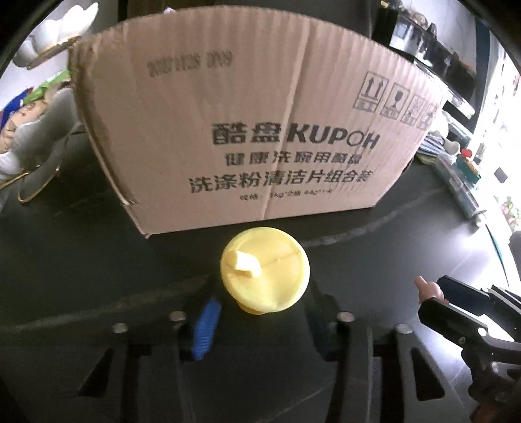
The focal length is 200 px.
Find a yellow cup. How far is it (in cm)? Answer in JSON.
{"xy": [264, 266], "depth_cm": 8.7}
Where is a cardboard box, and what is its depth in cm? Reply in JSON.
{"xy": [223, 115], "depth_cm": 7.9}
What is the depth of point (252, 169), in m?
0.114
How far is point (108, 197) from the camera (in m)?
0.168
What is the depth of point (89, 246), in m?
0.136
